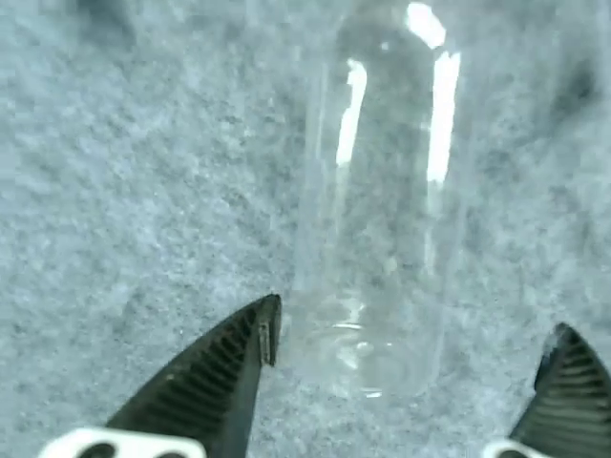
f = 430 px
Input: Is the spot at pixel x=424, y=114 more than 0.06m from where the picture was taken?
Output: yep
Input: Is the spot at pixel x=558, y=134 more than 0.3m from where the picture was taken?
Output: nope
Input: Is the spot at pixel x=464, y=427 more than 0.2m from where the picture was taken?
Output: nope
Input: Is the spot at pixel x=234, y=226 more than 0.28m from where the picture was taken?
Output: nope
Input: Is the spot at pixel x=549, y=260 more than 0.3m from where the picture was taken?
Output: nope
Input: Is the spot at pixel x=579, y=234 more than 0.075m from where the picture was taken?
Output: yep
